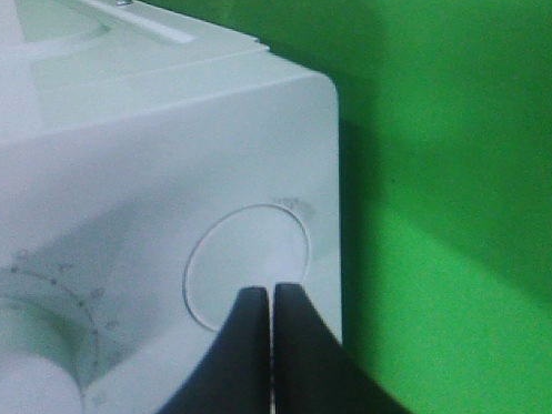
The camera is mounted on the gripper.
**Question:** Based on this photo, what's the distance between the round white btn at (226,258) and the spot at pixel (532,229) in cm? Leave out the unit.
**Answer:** 6.7

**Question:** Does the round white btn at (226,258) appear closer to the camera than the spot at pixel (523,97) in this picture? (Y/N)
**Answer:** N

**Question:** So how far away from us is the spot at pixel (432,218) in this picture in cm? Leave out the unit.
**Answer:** 14.2

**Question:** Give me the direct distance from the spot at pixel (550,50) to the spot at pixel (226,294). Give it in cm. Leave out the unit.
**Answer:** 8.8

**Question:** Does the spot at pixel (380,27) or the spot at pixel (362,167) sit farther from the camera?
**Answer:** spot at pixel (362,167)

